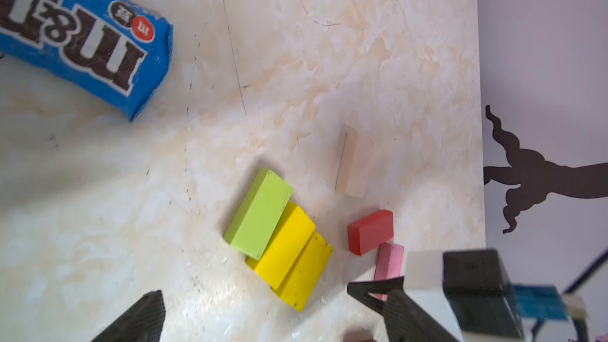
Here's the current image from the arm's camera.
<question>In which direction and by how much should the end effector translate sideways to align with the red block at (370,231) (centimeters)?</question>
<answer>Right: 10.6cm.</answer>
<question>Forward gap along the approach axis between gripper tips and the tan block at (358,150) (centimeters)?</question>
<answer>17.6cm.</answer>
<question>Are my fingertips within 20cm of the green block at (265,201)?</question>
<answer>Yes.</answer>
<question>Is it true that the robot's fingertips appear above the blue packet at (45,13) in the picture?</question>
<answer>No.</answer>
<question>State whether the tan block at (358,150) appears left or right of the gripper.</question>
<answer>Right.</answer>
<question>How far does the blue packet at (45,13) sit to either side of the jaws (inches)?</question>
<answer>Left: 4.1in.</answer>
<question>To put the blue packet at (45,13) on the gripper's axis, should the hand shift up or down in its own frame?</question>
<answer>Up.</answer>
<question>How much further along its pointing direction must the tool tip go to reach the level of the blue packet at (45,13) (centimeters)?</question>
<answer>6.7cm.</answer>
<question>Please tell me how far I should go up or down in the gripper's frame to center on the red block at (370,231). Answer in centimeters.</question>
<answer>Down: 8.2cm.</answer>
